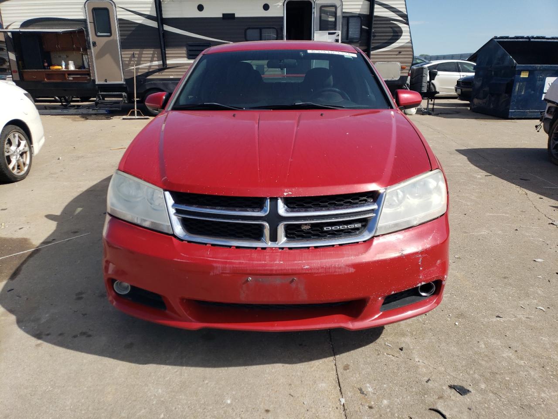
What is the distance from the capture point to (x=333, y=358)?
222cm

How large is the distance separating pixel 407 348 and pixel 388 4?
33.8 feet

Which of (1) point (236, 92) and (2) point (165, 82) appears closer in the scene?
(1) point (236, 92)

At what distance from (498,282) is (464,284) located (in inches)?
9.9

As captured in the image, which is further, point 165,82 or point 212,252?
point 165,82

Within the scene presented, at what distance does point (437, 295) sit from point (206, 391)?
1.24 meters

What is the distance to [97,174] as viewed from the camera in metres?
5.77

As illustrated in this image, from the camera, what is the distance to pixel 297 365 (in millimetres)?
2172

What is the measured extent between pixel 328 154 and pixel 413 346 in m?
1.15

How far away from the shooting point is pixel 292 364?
2172 mm

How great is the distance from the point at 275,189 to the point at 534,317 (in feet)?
6.06

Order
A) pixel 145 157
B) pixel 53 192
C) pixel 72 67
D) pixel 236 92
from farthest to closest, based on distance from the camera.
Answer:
1. pixel 72 67
2. pixel 53 192
3. pixel 236 92
4. pixel 145 157

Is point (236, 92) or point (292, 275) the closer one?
point (292, 275)

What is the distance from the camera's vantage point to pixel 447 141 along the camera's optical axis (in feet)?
26.6

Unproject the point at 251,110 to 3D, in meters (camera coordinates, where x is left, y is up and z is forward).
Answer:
(0.19, 0.69, 2.93)

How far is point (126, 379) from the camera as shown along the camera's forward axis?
2084mm

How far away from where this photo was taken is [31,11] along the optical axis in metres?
10.7

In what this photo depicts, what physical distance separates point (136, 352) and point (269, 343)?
0.72 meters

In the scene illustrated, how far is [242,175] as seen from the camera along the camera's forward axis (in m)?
2.00

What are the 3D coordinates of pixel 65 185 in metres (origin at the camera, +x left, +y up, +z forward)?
(2.67, 0.30, 5.24)

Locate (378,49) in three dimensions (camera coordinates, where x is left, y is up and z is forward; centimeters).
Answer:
(-254, 408, 1074)

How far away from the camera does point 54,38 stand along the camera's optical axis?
13.5m

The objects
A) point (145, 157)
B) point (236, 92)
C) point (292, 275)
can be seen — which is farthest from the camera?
point (236, 92)
